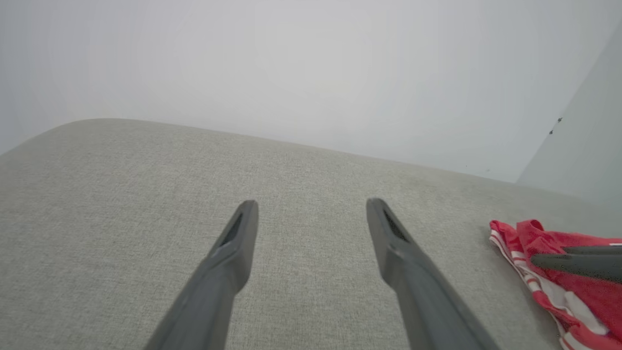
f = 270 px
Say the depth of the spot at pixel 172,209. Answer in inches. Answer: 11.2 in
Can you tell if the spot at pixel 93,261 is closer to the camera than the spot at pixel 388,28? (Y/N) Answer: Y
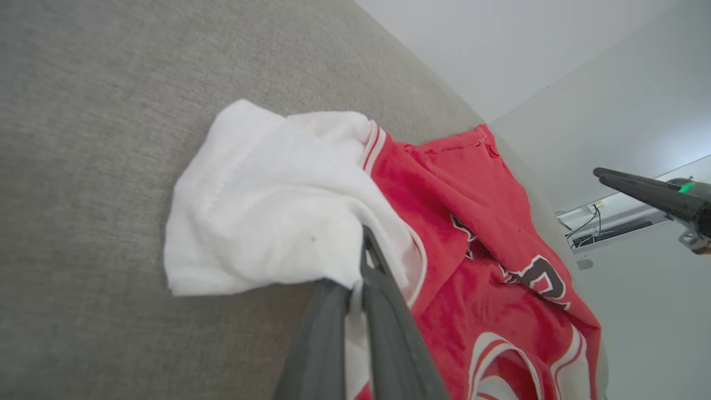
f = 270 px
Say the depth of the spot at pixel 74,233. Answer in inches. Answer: 3.3 in
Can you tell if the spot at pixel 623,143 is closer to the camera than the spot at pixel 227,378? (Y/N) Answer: N
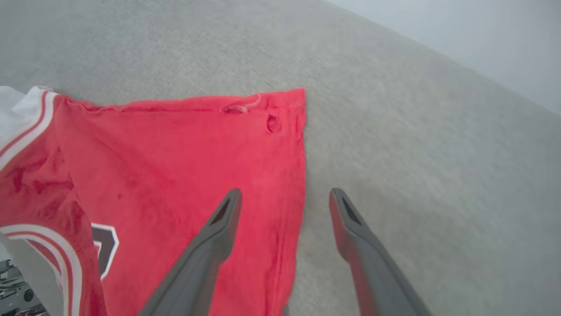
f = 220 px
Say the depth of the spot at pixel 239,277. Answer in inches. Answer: 6.7 in
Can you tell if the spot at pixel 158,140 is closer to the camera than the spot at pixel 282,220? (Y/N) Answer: N
